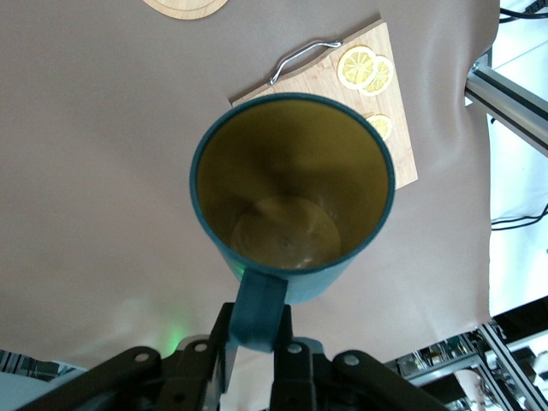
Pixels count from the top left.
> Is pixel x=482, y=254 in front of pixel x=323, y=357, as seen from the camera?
No.
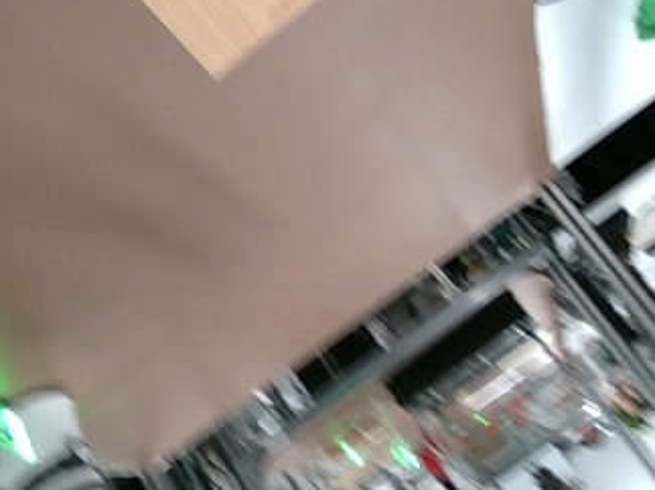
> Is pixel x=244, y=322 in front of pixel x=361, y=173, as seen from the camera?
No.
